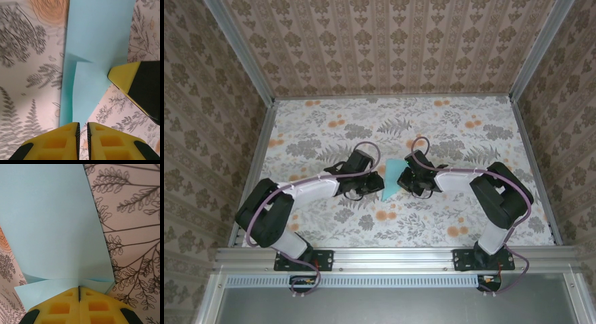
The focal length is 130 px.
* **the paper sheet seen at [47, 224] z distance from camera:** 0.090 m
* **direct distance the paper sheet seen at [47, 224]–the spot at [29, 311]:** 0.054 m
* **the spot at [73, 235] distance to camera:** 0.080 m
